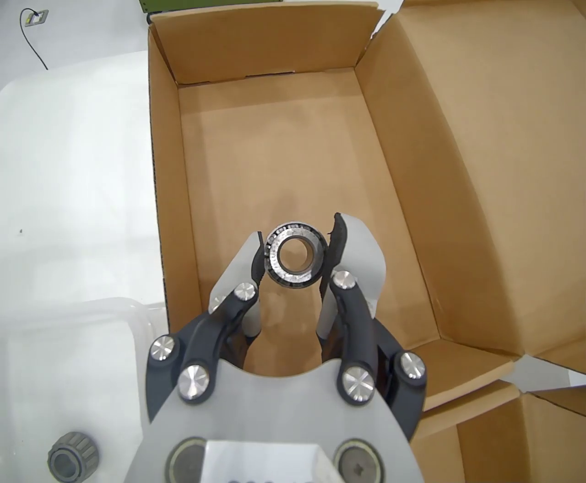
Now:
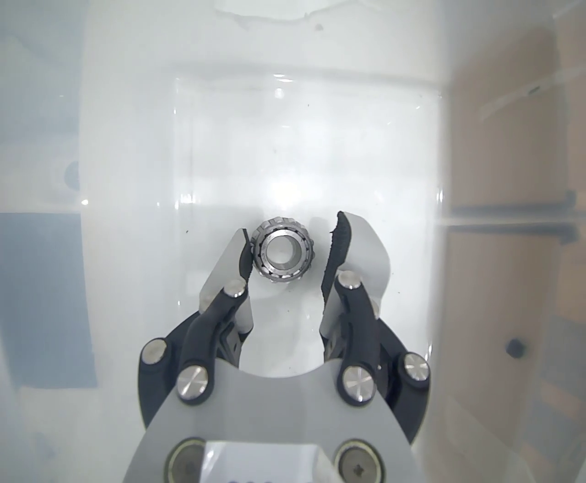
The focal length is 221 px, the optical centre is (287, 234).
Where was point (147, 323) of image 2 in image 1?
out of view
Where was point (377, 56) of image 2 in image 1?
[137, 295]
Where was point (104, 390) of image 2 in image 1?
out of view
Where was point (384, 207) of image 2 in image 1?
hidden
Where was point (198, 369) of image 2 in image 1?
on the gripper
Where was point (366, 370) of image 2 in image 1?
on the gripper
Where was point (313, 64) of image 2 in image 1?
[89, 315]
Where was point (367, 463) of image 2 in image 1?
on the gripper
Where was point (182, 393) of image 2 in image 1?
on the gripper
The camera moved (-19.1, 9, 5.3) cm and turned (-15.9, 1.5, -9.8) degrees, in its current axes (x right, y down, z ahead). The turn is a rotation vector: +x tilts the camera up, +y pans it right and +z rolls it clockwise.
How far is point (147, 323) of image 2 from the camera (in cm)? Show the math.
In image 1: out of view, so can't triangulate
Depth by eye ≈ 13.1 cm
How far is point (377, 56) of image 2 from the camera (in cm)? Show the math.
In image 1: (137, 295)
Lens distortion: too large to triangulate
Depth by eye ≈ 13.1 cm
